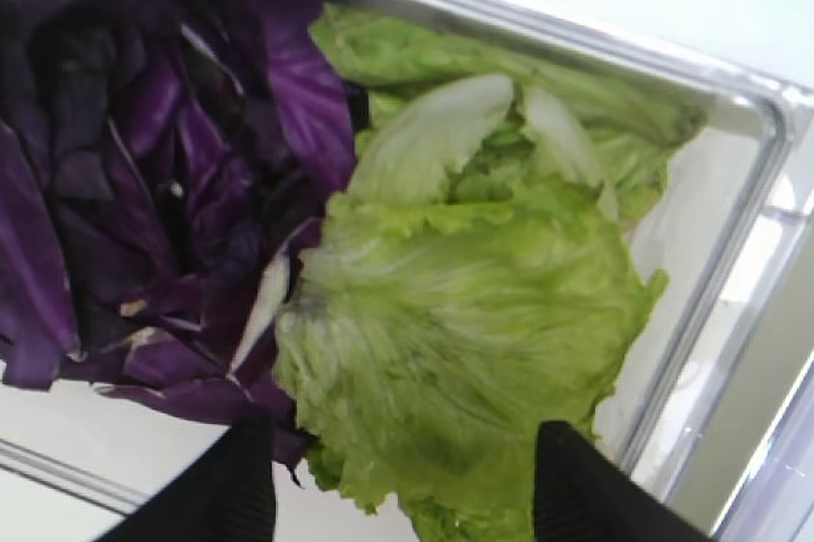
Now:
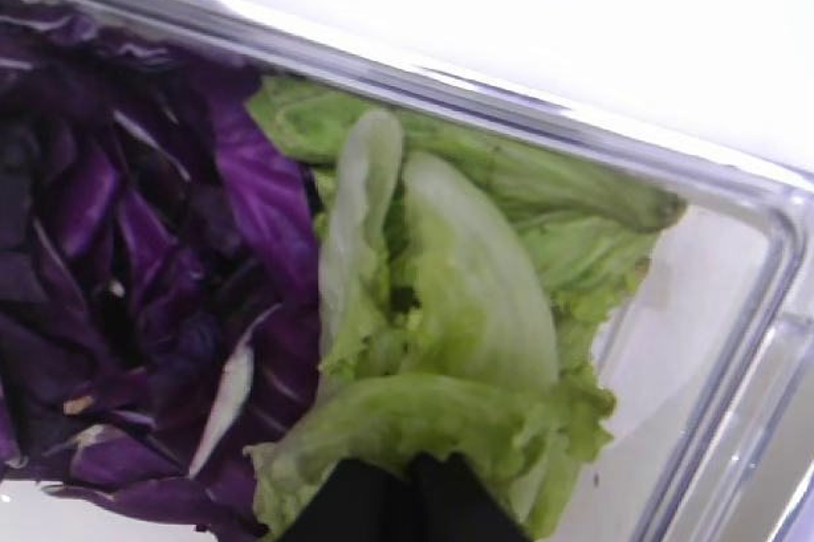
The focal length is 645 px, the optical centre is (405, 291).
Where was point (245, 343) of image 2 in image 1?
[283, 252]
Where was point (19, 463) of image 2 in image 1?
[79, 356]
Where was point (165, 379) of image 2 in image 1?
[214, 280]
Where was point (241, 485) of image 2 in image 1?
[275, 387]
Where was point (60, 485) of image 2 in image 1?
[111, 387]
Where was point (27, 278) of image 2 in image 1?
[96, 177]
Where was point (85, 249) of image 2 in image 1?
[150, 152]
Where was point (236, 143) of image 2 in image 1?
[286, 60]
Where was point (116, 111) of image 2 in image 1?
[182, 25]
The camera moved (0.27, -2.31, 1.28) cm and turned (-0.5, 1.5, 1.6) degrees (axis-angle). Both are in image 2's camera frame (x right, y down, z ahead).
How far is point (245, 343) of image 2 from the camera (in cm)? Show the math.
Match in image 1: (283, 252)
Lens distortion: small
Without the rotation = (283, 252) rotated by (0.5, -1.5, -1.6) degrees = (264, 250)
Disparity in y = 250 - 343 = -93 px
Pixels from centre = 250 - 291 = -41 px
Depth = (focal length * move down - pixels from centre * move ahead) / disparity = (645 * (-2.31) - (-41) * 1.28) / (-93) = (-1489.95 - (-52.48)) / (-93) = -1437.47 / (-93) = 15.5 cm
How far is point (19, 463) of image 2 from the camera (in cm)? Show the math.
Match in image 1: (79, 356)
Lens distortion: small
Without the rotation = (79, 356) rotated by (0.5, -1.5, -1.6) degrees = (60, 361)
Disparity in y = 361 - 463 = -102 px
Pixels from centre = 361 - 291 = 70 px
Depth = (focal length * move down - pixels from centre * move ahead) / disparity = (645 * (-2.31) - 70 * 1.28) / (-102) = (-1489.95 - 89.6) / (-102) = -1579.55 / (-102) = 15.5 cm
